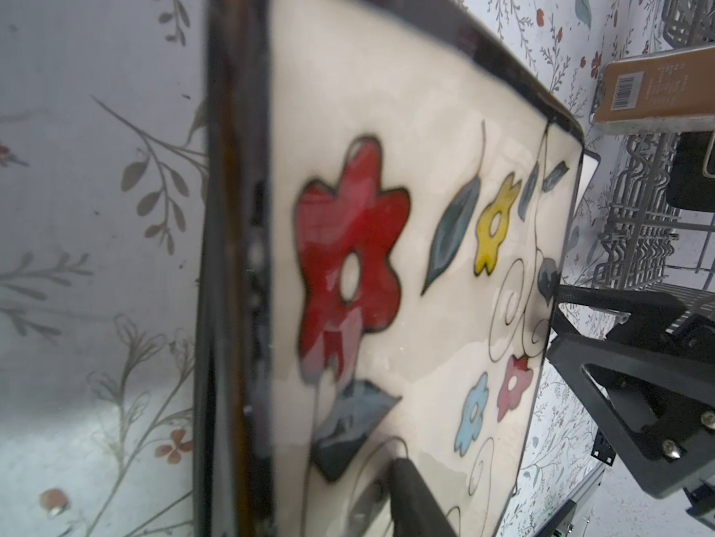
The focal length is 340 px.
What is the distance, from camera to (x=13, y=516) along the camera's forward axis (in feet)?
0.29

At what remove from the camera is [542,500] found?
17.90 inches

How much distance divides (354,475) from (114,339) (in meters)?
0.08

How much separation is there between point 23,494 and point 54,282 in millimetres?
58

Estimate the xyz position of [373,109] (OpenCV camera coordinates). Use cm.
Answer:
(0.2, -2.5, 5.8)

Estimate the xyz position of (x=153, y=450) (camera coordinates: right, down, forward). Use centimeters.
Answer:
(-6.8, 5.7, 11.0)

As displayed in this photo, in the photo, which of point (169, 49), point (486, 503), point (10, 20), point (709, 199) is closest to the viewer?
point (10, 20)

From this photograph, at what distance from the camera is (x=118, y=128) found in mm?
88

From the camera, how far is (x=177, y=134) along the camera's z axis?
0.10 m

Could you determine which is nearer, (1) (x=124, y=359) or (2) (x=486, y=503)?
(1) (x=124, y=359)

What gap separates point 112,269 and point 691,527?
952 millimetres

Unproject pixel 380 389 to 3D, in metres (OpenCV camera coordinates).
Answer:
(0.006, 0.031, 0.094)

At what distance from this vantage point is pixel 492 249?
120 mm

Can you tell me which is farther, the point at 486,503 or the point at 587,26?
the point at 587,26

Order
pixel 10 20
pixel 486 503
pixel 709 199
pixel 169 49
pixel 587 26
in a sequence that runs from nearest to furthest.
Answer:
pixel 10 20, pixel 169 49, pixel 486 503, pixel 587 26, pixel 709 199

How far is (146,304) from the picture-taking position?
10.0cm

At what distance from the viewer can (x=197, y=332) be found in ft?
0.36

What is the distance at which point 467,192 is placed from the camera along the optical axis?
0.09 meters

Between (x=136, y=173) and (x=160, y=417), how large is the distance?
0.07 meters

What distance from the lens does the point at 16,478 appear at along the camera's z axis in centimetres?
8.7

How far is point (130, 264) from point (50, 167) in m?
0.03

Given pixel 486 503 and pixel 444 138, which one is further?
pixel 486 503

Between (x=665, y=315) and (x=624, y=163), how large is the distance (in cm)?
20.0
